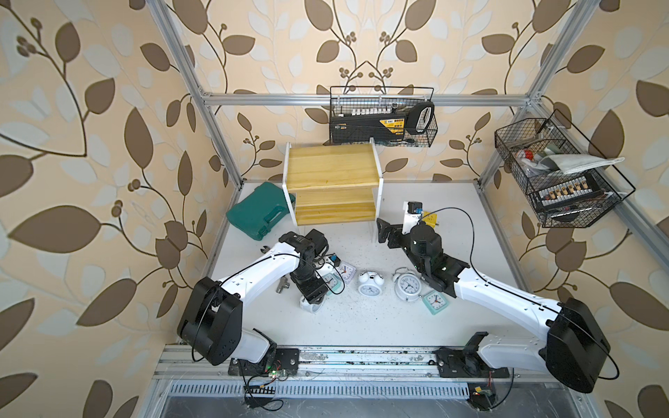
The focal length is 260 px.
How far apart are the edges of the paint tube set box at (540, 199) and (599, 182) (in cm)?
12.8
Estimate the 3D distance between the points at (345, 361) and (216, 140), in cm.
95.2
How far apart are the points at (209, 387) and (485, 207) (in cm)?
121.6
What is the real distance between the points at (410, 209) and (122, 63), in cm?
80.7
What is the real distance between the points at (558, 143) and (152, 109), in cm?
120.9
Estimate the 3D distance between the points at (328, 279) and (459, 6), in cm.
92.8
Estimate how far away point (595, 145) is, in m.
0.68
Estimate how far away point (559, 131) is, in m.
0.78
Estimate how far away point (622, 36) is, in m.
0.65
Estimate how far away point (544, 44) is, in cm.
81.2
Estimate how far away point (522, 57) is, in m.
0.84
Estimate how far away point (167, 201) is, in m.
0.79
